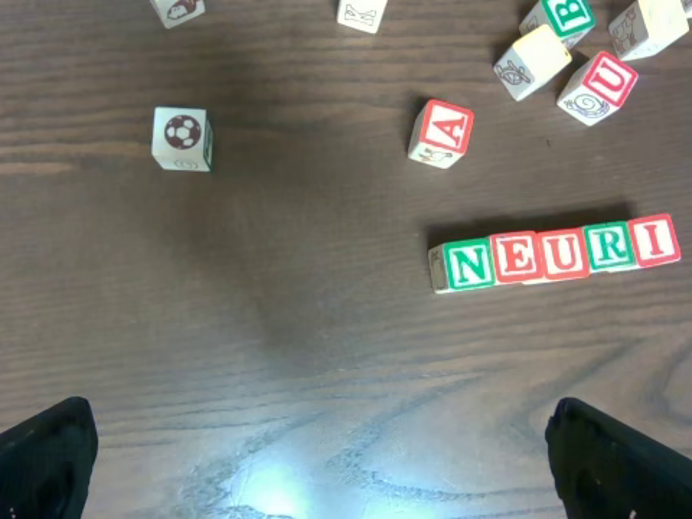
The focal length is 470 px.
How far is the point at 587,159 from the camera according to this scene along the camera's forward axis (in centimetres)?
34.3

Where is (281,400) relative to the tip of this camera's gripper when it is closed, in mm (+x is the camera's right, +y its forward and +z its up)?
(-34, 198, -55)

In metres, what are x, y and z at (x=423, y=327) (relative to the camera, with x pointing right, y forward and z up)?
(0.050, 0.312, -0.045)

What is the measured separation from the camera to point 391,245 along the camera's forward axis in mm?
315

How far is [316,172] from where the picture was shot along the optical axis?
0.314 m

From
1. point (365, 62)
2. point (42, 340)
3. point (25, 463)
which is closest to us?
point (25, 463)

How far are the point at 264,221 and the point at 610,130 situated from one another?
0.258 m

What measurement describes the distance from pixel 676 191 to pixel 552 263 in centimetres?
13.3

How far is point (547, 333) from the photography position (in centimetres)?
32.3

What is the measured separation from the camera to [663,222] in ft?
1.014

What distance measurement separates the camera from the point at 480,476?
30.5 cm

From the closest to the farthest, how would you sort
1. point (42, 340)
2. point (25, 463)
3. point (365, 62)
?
point (25, 463), point (42, 340), point (365, 62)

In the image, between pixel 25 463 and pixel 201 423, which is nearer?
pixel 25 463

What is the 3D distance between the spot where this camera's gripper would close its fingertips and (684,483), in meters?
0.060

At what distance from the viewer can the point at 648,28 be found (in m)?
0.317

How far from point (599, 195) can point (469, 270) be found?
0.418ft

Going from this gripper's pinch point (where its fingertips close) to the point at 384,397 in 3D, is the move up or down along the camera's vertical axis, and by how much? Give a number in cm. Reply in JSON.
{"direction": "down", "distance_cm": 5.5}

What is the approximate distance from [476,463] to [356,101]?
25.3 cm

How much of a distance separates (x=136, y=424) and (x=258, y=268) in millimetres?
122

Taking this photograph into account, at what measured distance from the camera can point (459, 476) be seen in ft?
0.995

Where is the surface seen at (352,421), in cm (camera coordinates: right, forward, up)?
(0.4, 29.8, -10.3)

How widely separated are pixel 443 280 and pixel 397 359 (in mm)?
60

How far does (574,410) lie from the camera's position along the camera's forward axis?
8.9 centimetres

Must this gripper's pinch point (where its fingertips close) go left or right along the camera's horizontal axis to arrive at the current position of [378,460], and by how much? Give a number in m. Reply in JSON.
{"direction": "right", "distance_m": 0.027}

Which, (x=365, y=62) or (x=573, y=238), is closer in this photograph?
(x=573, y=238)

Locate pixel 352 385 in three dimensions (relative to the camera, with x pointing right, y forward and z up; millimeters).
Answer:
(4, 301, -81)

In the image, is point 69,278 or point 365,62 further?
point 365,62
